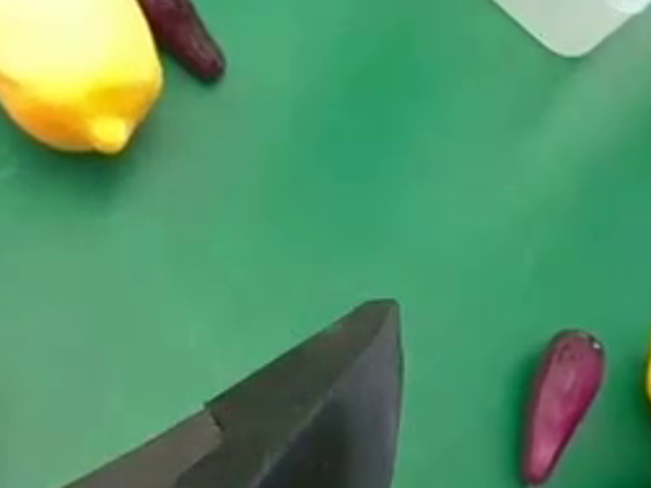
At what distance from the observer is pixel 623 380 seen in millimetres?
319

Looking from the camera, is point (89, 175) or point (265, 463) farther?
point (89, 175)

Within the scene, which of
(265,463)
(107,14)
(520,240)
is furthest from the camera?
(520,240)

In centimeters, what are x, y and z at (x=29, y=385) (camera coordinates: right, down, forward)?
(-8.0, 3.9, 26.1)

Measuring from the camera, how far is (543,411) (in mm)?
286

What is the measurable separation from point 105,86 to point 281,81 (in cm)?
8.4

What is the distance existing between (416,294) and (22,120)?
0.454 ft

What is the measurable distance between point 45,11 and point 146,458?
218 mm

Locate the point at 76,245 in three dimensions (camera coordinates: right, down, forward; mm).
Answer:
(-74, 0, 281)

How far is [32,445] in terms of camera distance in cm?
25.4

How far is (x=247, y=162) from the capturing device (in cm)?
31.1

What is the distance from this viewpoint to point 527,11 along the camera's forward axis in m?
0.379

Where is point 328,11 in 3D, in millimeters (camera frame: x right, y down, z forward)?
(2, -97, 353)

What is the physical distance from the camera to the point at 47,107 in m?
0.262

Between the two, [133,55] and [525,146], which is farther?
[525,146]

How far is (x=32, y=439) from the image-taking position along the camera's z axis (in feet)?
0.834

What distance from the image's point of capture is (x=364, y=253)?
12.18 inches

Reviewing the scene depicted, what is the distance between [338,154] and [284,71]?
0.131ft

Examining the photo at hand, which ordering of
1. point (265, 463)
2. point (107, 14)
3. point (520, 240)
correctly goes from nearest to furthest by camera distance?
1. point (265, 463)
2. point (107, 14)
3. point (520, 240)

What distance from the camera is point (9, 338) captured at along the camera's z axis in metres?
0.264

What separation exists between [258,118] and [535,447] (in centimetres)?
15.5

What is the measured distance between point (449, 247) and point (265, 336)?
0.263ft

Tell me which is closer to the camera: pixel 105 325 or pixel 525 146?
pixel 105 325
